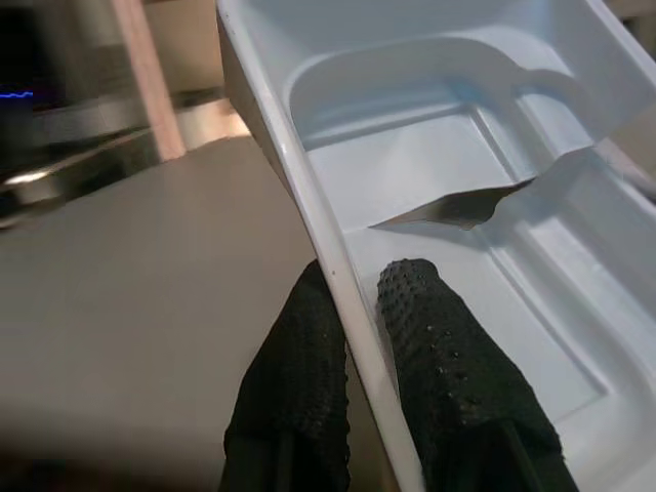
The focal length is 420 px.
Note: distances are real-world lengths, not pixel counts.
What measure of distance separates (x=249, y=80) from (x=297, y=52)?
0.138ft

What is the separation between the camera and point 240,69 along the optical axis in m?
0.10

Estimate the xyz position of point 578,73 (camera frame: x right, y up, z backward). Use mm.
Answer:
(88, 62, -148)

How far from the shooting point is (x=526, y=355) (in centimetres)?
12.4

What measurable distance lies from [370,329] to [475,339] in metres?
0.02

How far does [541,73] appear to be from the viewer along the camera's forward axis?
5.93 inches

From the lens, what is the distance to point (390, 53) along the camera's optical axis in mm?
140

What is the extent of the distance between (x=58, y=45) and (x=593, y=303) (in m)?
1.03

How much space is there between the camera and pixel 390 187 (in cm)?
13.8

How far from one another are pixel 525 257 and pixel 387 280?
7.3cm

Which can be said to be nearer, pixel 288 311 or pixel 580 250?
pixel 288 311

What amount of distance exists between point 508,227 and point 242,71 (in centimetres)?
10.2

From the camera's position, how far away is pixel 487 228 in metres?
0.14

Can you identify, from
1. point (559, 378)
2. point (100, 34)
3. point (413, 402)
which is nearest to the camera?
point (413, 402)

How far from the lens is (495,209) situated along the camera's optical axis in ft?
0.48

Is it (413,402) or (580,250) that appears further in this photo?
(580,250)

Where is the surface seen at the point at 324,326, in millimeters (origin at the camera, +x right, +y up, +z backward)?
(-1, -13, -69)

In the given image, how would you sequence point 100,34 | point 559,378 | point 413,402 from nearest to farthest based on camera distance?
point 413,402 < point 559,378 < point 100,34

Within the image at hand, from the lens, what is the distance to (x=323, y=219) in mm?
78

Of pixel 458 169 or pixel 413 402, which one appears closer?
pixel 413 402

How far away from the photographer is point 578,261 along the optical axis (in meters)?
0.14

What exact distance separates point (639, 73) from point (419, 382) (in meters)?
0.14

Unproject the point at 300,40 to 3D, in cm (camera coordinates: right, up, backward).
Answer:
(-0.9, 6.2, -12.5)
